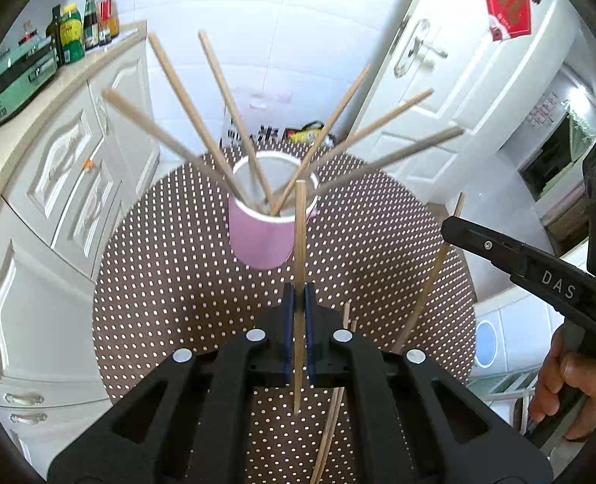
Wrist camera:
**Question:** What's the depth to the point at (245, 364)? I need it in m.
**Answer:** 0.064 m.

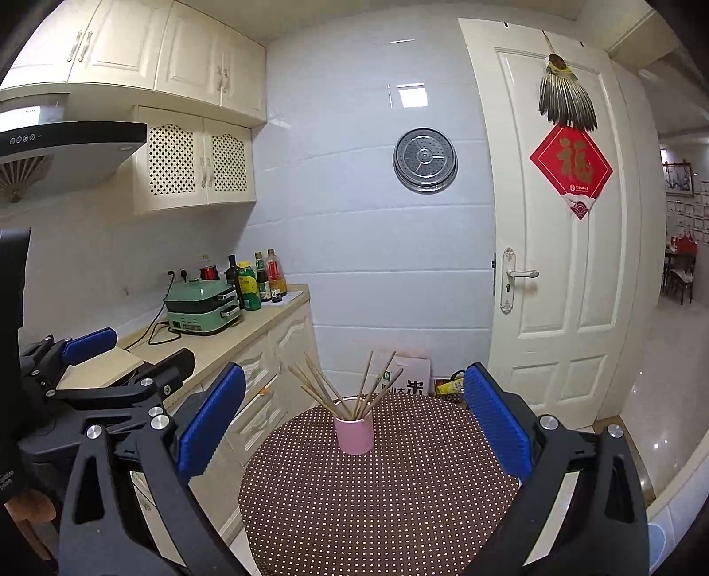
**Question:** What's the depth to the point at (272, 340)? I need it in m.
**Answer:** 1.062 m.

